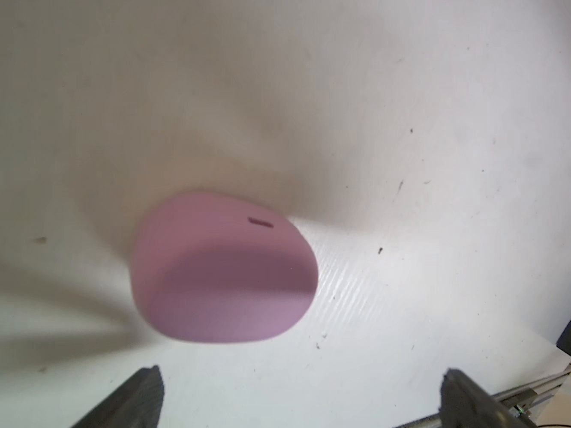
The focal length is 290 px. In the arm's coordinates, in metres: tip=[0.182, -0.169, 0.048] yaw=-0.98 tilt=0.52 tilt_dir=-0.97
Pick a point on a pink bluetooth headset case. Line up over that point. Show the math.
Pink bluetooth headset case: at (221, 272)
Going straight down, the gripper lands at: (257, 310)
Error right in the image ~ -0.017 m
Error up in the image ~ 0.041 m
Image right, in the arm's axes = (cos(yaw), sin(yaw)) = (cos(-0.98), sin(-0.98)) = (0.557, -0.830)
Image up, in the arm's axes = (-sin(yaw), cos(yaw)) = (0.830, 0.557)
Move = error right * image right + error up * image up = -0.017 * (0.557, -0.830) + 0.041 * (0.830, 0.557) = (0.025, 0.037) m
Target = tip + move = (0.182, -0.169) + (0.025, 0.037) = (0.207, -0.132) m
Length of the move = sqrt(0.025**2 + 0.037**2) = 0.045 m
Lined up already (within 0.02 m)? 0.045 >= 0.02, so no
